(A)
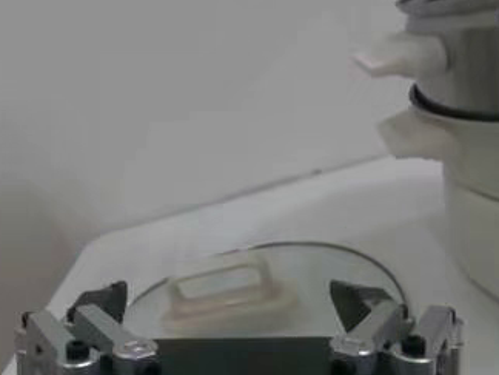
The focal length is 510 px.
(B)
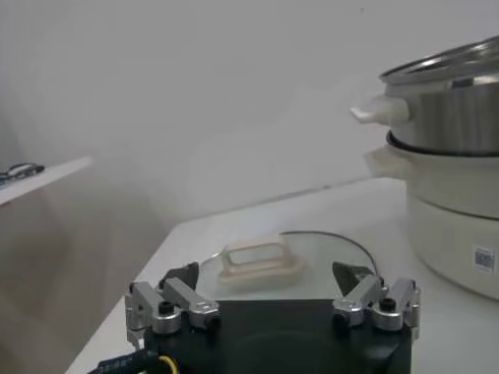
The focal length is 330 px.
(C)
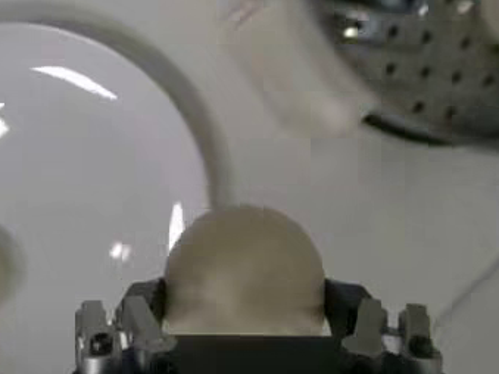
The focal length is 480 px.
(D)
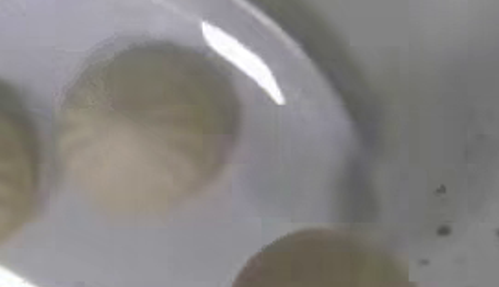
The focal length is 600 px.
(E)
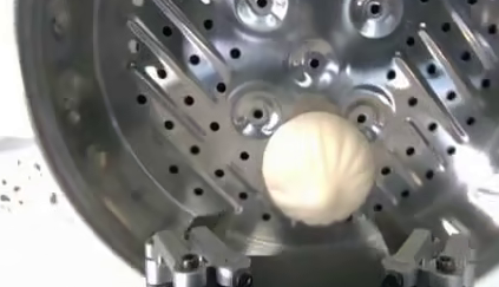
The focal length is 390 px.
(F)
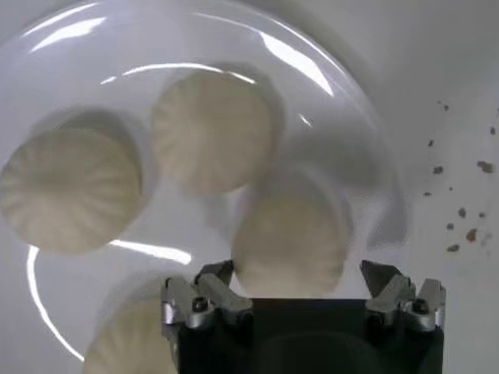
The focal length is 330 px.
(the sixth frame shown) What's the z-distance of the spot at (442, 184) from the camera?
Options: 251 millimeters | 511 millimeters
251 millimeters
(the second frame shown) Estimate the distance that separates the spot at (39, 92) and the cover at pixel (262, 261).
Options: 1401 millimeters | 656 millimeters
656 millimeters
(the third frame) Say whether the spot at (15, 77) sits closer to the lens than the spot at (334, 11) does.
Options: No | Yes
No
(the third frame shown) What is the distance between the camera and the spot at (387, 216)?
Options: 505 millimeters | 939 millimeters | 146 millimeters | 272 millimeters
505 millimeters
